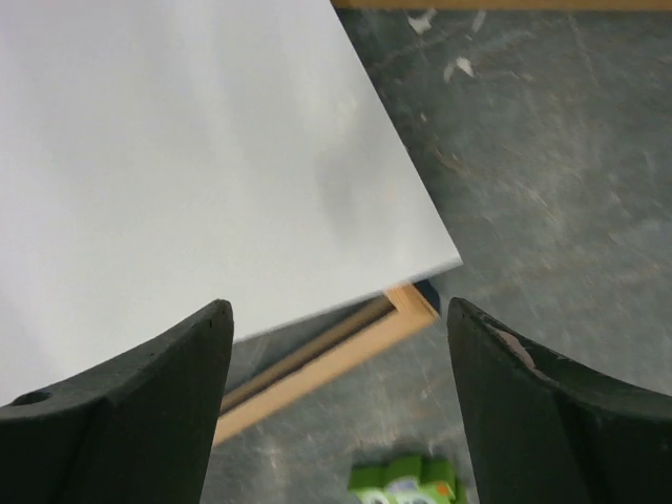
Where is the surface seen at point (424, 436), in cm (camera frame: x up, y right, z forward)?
(-11.7, 5.6, 28.6)

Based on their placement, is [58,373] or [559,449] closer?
[559,449]

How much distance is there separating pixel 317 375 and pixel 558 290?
0.135 meters

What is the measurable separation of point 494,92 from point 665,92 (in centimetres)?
6.6

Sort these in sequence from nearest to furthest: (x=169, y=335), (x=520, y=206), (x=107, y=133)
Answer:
1. (x=169, y=335)
2. (x=520, y=206)
3. (x=107, y=133)

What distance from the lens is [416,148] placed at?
0.207 m

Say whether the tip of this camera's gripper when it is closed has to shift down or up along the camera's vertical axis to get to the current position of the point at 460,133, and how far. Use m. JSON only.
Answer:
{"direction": "up", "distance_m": 0.071}

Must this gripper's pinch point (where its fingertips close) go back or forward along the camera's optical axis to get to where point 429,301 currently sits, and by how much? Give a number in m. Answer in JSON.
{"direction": "forward", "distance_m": 0.075}

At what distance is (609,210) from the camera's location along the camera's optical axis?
0.659ft

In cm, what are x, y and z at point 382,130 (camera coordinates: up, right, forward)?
(5.5, 2.1, 20.6)

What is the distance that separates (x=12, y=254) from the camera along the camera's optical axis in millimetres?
289

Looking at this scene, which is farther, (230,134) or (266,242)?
(266,242)

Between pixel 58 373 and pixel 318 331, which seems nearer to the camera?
pixel 318 331

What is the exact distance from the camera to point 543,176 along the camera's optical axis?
0.200 m

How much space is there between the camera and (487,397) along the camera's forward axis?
10.7cm

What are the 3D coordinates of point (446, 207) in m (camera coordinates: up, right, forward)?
(0.021, 0.053, 0.216)

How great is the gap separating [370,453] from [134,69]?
26.6 centimetres

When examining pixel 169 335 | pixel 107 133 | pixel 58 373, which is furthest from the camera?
pixel 58 373

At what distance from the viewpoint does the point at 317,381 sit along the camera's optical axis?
0.847 feet

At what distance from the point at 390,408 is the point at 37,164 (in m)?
0.250

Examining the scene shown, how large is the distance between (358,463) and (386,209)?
0.618 feet

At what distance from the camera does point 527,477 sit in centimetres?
8.4

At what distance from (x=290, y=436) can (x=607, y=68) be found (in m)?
0.278

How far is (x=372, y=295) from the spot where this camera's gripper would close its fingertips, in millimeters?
94

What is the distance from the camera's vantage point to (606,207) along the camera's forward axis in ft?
0.658

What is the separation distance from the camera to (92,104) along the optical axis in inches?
9.06

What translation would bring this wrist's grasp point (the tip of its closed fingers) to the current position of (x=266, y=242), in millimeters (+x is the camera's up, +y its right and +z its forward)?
(24, -38, 96)
